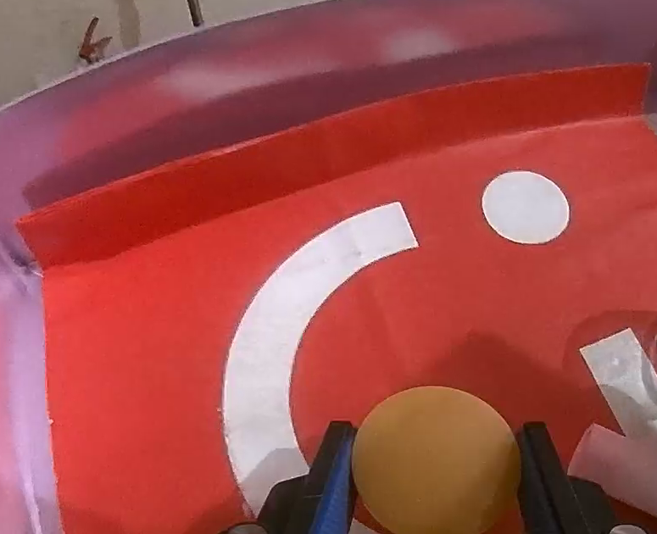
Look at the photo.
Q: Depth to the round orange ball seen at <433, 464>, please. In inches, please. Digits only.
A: 4.1
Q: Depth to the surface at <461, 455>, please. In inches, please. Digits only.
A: 4.1
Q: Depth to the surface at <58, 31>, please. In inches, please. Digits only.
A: 38.1
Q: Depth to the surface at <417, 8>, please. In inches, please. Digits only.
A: 6.1
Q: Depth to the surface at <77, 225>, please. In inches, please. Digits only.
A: 6.6
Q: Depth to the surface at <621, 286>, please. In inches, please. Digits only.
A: 6.1
